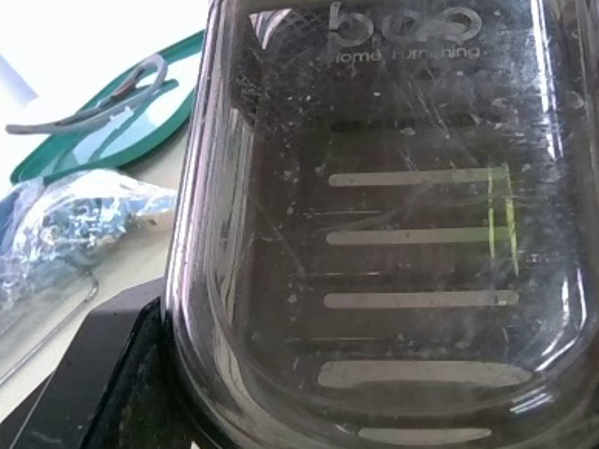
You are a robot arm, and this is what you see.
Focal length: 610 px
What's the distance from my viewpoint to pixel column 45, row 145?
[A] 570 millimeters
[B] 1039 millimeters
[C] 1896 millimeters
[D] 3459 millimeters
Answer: [A] 570 millimeters
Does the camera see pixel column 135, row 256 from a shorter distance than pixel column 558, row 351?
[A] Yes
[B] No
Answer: [B] No
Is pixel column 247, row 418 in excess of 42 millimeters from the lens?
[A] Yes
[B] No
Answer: [A] Yes
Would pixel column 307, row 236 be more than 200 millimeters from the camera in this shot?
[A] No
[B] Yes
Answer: [A] No
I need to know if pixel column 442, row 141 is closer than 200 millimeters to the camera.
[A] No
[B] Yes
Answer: [B] Yes
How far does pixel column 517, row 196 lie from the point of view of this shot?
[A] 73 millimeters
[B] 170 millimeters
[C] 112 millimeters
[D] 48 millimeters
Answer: [A] 73 millimeters
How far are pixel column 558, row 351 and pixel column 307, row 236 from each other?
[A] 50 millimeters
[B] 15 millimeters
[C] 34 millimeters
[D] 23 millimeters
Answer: [C] 34 millimeters
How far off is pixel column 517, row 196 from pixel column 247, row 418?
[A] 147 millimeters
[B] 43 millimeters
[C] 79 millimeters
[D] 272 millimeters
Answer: [B] 43 millimeters
